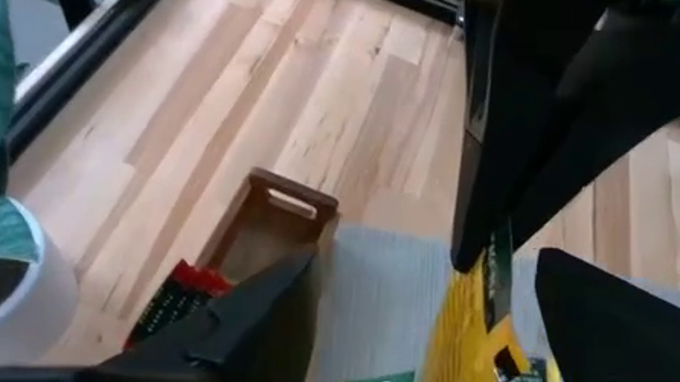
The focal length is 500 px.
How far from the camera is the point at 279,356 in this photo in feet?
0.262

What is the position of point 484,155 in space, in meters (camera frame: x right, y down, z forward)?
(0.035, -0.008, 0.117)

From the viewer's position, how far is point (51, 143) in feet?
1.406

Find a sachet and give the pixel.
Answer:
[470, 318]

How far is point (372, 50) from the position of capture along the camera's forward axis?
54.6cm

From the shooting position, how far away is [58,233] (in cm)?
39.3

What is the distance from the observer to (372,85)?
520mm

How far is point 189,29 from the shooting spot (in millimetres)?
518

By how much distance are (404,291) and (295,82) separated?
23.7 cm

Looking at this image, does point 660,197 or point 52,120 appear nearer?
point 52,120

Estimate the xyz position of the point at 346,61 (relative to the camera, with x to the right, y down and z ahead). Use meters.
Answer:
(0.009, -0.139, 0.532)

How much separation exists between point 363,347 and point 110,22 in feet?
1.246

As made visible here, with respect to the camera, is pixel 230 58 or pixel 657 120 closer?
pixel 657 120

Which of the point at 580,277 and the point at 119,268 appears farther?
the point at 119,268

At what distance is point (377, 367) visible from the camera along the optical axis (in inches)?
14.76

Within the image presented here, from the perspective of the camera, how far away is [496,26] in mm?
103

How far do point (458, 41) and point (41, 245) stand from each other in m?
0.466

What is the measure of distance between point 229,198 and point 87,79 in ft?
0.568
